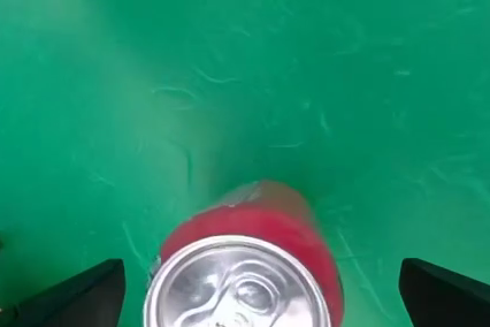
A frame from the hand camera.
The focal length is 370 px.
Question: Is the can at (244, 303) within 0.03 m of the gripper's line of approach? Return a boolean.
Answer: True

